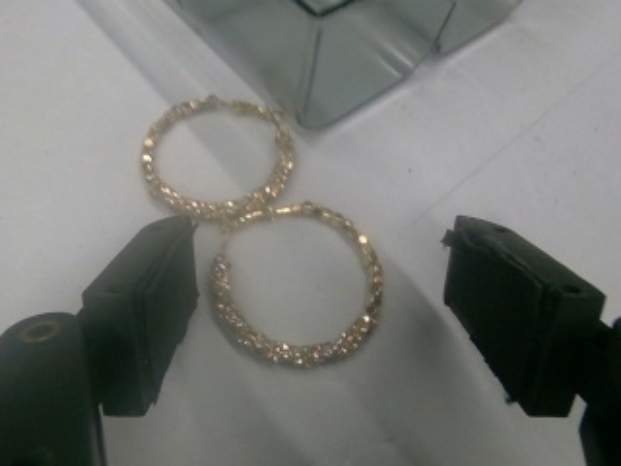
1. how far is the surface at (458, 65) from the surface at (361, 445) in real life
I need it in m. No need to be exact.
About 0.13 metres
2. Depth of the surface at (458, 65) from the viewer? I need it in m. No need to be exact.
About 0.16 metres
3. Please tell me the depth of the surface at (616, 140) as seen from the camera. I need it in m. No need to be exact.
About 0.15 metres
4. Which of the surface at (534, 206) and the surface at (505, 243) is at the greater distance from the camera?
The surface at (534, 206)
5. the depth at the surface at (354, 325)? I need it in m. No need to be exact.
About 0.11 metres
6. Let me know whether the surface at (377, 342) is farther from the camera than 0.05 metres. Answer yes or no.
Yes
